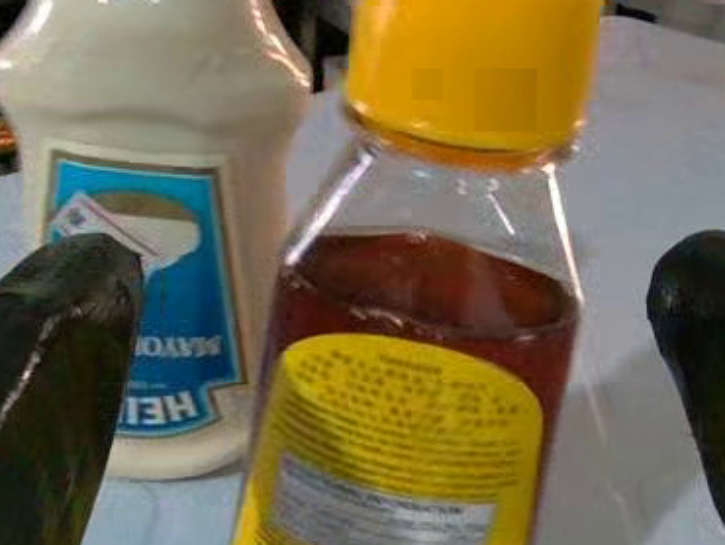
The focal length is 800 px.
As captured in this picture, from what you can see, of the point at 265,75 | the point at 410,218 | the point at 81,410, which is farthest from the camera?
the point at 265,75

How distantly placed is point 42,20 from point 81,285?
8.0 centimetres

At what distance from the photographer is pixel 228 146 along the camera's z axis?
148 millimetres

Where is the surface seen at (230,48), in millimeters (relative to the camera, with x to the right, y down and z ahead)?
(-24, -41, 141)

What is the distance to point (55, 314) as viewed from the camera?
7.3cm

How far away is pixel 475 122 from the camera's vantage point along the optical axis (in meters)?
0.096

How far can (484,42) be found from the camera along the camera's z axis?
0.300 feet

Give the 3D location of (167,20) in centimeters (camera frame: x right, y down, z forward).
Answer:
(-3.4, -4.4, 13.5)

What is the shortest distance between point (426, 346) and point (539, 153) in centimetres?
3.0

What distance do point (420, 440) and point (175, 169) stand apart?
69mm

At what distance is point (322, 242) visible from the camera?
117 millimetres

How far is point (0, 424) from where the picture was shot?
0.063 m

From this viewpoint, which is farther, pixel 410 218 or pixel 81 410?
pixel 410 218

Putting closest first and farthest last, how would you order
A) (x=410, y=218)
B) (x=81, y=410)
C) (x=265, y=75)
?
(x=81, y=410) → (x=410, y=218) → (x=265, y=75)

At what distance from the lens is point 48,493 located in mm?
72

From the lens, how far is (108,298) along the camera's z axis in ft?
0.270

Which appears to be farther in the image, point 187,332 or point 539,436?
point 187,332

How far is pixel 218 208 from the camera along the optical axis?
15.4 cm

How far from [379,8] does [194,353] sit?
96 millimetres

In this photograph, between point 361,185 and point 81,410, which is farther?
point 361,185

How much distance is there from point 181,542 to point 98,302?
0.106 metres

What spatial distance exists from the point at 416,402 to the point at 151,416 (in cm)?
8.2

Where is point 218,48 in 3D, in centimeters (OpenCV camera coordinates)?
(-2.6, -4.0, 14.0)
